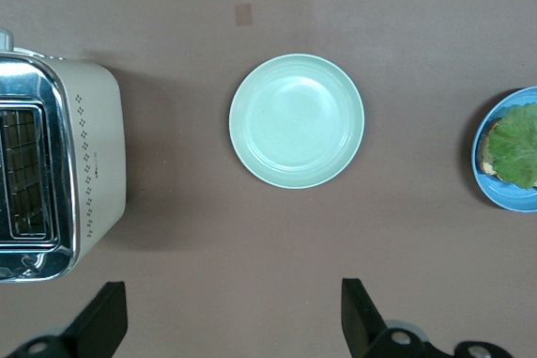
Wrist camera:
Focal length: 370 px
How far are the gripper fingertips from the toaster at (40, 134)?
0.307 metres.

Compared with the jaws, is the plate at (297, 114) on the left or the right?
Right.

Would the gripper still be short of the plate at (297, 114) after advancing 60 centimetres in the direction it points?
No.

